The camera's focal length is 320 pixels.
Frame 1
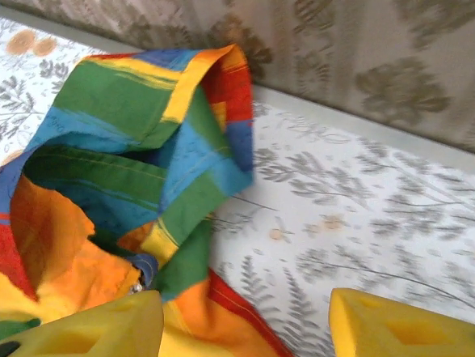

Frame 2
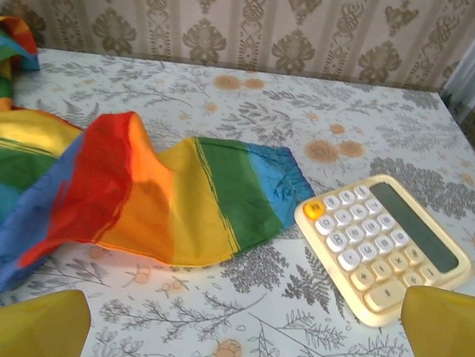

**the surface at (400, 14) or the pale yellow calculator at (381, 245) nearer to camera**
The pale yellow calculator at (381, 245) is the nearer one.

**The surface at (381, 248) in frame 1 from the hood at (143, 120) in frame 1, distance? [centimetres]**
~21.3 centimetres

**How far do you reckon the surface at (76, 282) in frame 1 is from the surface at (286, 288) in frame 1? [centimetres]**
They're about 13.6 centimetres apart.

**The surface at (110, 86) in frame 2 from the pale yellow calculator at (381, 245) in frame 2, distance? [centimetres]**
Looks like 39.2 centimetres.

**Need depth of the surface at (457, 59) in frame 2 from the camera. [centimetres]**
The depth is 49.5 centimetres.

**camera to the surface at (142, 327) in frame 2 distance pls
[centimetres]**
Estimated at 23.8 centimetres.

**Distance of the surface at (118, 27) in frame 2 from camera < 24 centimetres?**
Nope.

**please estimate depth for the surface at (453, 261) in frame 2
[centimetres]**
Estimated at 26.9 centimetres.

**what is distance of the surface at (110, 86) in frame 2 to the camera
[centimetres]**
Looks like 43.9 centimetres.

